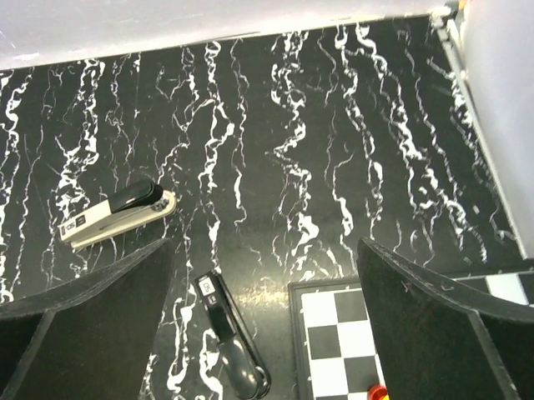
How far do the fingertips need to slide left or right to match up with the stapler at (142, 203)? 158 mm to the left
